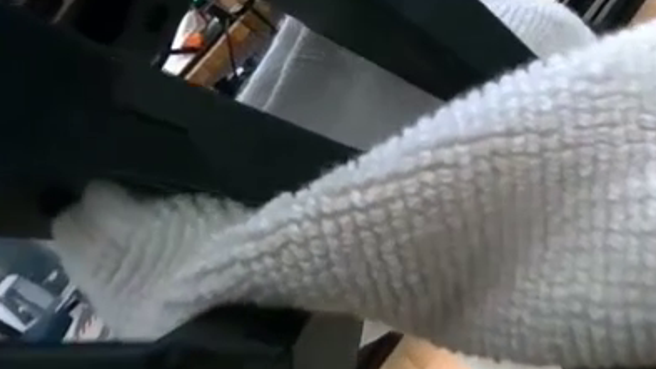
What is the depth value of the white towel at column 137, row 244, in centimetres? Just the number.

7.1

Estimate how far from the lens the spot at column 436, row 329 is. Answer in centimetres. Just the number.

6.3

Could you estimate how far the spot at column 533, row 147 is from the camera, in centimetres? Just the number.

5.4

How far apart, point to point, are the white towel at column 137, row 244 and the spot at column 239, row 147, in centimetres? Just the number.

1.8

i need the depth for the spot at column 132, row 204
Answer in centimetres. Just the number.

7.3

